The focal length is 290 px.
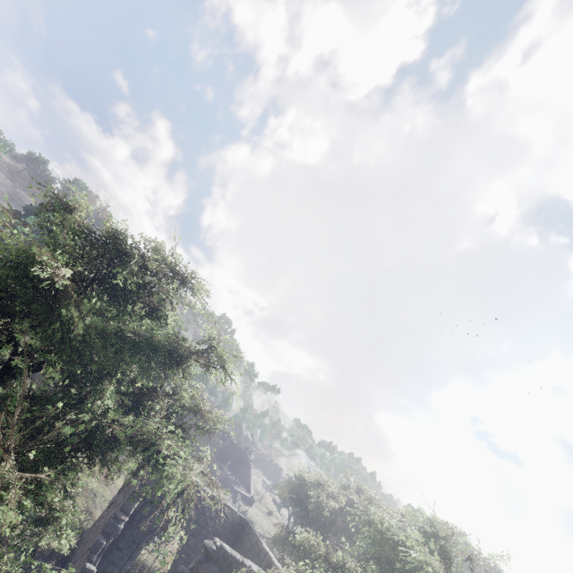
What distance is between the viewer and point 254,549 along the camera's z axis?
472 inches

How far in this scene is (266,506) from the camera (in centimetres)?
4816

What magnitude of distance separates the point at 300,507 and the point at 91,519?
41.8ft

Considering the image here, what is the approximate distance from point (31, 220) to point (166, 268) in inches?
1248

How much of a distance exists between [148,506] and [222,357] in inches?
441

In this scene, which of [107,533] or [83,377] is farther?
[107,533]

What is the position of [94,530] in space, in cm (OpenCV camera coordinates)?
(-723, 918, 1078)

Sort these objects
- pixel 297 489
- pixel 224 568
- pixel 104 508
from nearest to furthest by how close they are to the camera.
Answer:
pixel 224 568
pixel 104 508
pixel 297 489

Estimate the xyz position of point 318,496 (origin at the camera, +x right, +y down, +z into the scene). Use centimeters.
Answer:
(199, 1317, 1797)

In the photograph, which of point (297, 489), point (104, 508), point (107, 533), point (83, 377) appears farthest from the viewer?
point (297, 489)

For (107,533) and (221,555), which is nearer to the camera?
(221,555)

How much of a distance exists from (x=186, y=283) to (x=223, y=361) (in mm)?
1824

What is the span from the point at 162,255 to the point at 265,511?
54183 millimetres

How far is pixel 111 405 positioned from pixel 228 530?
1184 centimetres

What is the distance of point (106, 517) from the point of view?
10766mm

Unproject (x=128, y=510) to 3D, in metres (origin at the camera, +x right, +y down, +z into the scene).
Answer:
(-5.80, 8.23, 10.51)

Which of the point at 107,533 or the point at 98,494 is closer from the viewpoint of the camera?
the point at 107,533

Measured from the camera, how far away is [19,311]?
17.4 ft

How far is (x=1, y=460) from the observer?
10.8ft

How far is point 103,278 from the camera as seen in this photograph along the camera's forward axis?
561cm

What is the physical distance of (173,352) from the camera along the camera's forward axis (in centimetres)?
527

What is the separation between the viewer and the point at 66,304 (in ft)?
13.7

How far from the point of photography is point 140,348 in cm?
523
